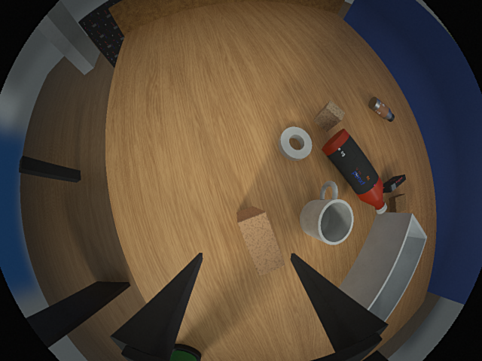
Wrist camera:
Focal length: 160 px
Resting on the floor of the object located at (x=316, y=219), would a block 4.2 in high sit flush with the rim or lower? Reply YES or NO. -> NO.
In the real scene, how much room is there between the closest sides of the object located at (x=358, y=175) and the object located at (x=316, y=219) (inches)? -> 1.7
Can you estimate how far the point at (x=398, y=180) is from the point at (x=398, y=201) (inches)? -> 2.6
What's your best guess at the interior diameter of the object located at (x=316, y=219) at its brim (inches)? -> 2.6
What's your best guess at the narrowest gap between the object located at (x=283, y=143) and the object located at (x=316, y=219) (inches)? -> 2.4
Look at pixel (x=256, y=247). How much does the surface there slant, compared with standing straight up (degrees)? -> 90
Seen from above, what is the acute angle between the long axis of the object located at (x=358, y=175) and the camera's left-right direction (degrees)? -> 47
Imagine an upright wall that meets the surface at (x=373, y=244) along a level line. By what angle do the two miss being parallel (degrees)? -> 0
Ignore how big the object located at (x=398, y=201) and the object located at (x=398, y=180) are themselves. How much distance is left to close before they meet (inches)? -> 1.2
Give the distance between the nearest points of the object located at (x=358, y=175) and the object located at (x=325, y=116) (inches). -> 0.6
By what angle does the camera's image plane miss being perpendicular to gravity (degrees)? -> 7
